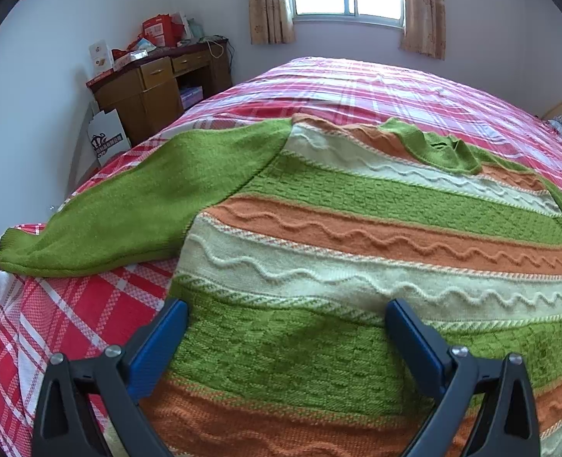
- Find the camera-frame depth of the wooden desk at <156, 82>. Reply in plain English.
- In camera coordinates, the wooden desk at <156, 82> has a depth of 112.8 cm.
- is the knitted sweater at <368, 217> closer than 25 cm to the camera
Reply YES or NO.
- YES.
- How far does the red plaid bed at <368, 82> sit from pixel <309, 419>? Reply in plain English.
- The 3D distance between pixel <309, 419> and the red plaid bed at <368, 82> comes to 65.0 cm.
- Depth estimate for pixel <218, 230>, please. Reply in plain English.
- In camera coordinates, pixel <218, 230> has a depth of 12.9 cm.
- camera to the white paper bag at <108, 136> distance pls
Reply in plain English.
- The distance between the lens and the white paper bag at <108, 136> is 124.1 cm.
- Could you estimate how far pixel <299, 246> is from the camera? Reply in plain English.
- Measured from the camera, pixel <299, 246> is 13.2 cm away.
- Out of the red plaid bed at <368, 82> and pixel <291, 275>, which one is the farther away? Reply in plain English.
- Between the red plaid bed at <368, 82> and pixel <291, 275>, the greater distance from the camera belongs to the red plaid bed at <368, 82>.
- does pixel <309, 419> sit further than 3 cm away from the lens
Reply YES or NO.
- YES.
